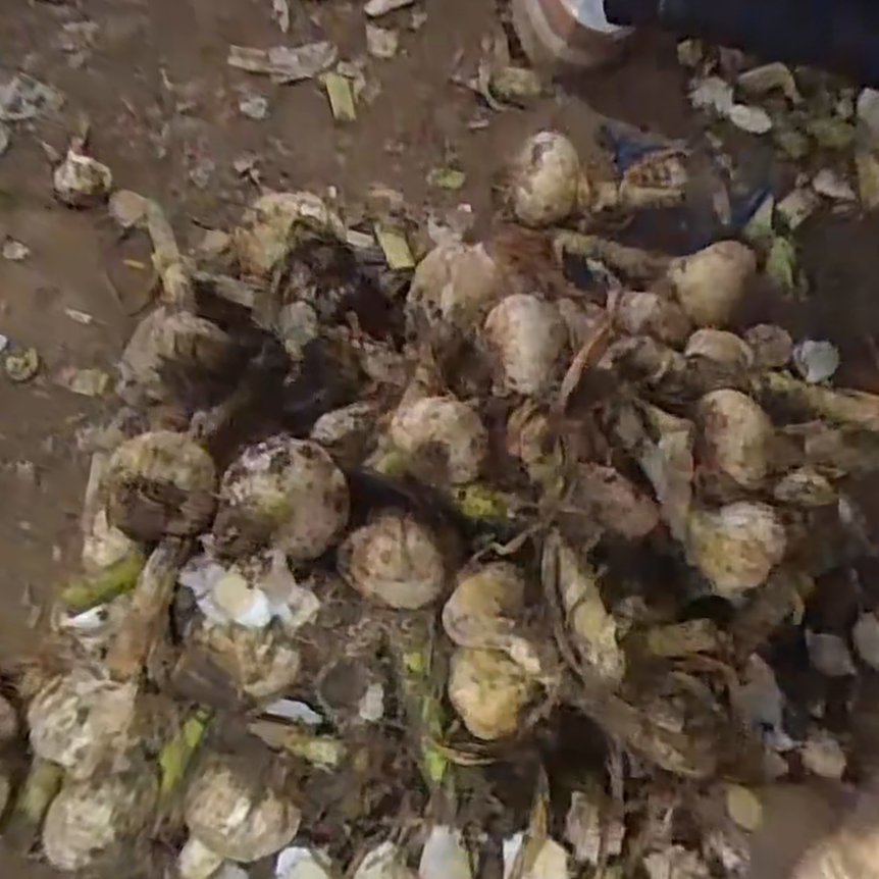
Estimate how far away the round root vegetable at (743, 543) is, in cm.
40.8
